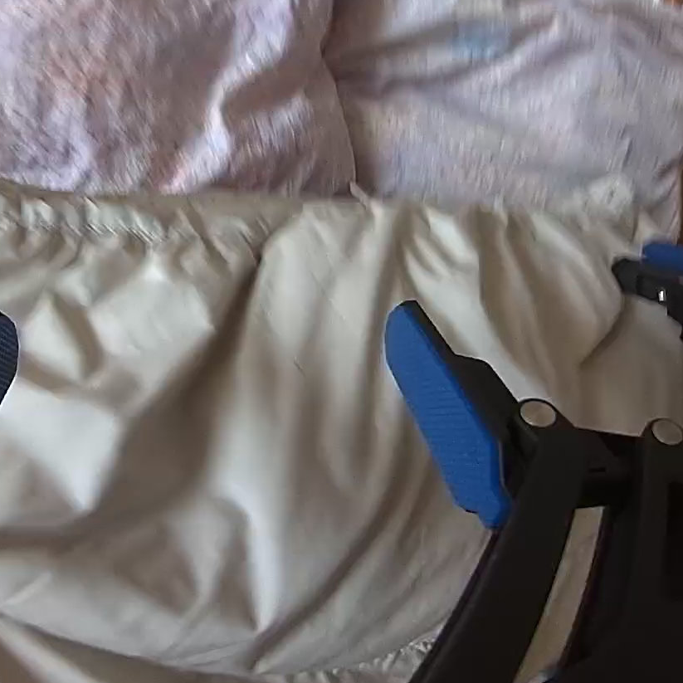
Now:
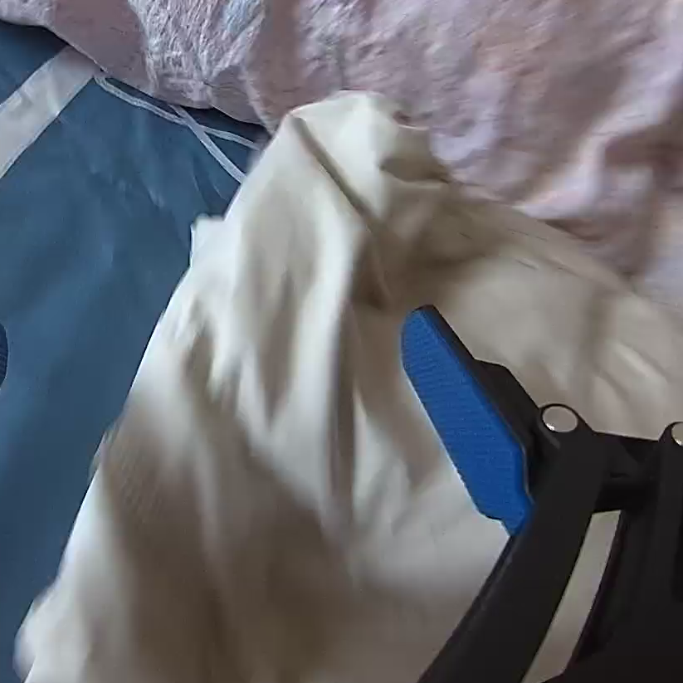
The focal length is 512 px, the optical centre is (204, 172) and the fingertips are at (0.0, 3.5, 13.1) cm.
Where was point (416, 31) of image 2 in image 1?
out of view
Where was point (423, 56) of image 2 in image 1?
[5, 117]
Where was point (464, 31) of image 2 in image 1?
[27, 79]
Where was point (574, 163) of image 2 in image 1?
[203, 128]
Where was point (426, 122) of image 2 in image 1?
[31, 168]
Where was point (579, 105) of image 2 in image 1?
[180, 78]
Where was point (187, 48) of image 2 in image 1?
out of view
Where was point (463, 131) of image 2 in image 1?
[69, 158]
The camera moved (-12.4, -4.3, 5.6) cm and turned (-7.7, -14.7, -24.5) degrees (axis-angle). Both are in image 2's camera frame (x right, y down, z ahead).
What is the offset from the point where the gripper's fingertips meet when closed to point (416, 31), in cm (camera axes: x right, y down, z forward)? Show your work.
Match in image 1: out of view, so can't triangulate
Estimated depth ~ 23.7 cm
Right of the camera ~ 10.7 cm
Down from the camera ~ -7.2 cm
Offset = (right, down, depth) - fingertips = (10.7, -7.2, 23.7) - (0.0, 3.5, 13.1) = (10.7, -10.7, 10.6) cm
Between the fingers? no
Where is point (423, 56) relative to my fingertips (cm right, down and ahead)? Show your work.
Match in image 1: (5, 117)
Lens distortion: too large to triangulate
Estimated depth ~ 24.0 cm
Right of the camera ~ 11.2 cm
Down from the camera ~ -6.0 cm
Offset = (right, down, depth) - fingertips = (11.2, -6.0, 24.0) - (0.0, 3.5, 13.1) = (11.2, -9.5, 10.9) cm
Between the fingers? no
